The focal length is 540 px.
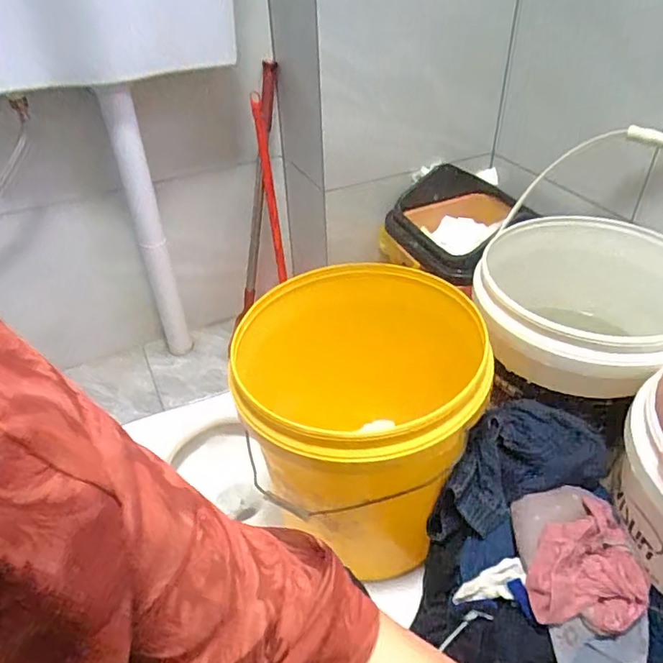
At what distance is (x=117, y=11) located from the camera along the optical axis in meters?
0.692

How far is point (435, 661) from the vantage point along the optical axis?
0.296 m

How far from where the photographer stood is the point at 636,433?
55.7 centimetres

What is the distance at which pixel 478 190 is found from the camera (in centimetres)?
102.4

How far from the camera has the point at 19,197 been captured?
876 millimetres

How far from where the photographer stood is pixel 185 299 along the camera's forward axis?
3.865 feet

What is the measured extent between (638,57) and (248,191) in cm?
64.5

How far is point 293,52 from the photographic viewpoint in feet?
2.796

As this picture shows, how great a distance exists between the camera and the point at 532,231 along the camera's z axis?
0.805 meters

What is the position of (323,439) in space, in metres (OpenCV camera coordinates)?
(-0.008, 0.109, 0.546)

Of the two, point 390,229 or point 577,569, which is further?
point 390,229

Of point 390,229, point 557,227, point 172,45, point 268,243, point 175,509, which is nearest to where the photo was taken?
point 175,509

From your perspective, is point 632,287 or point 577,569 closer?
point 577,569

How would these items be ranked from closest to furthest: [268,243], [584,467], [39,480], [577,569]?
[39,480] < [577,569] < [584,467] < [268,243]

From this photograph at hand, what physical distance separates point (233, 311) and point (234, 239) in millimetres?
170

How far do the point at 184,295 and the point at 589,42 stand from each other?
2.883ft

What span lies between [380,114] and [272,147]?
9.56 inches

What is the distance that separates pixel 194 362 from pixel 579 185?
2.611 ft

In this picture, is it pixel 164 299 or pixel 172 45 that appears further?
pixel 164 299

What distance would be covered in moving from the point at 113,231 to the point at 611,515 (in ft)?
2.882

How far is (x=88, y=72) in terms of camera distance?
735 millimetres

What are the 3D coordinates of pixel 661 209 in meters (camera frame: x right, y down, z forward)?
(0.496, -0.183, 0.813)

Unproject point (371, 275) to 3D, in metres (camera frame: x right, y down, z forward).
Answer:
(0.056, -0.078, 0.755)
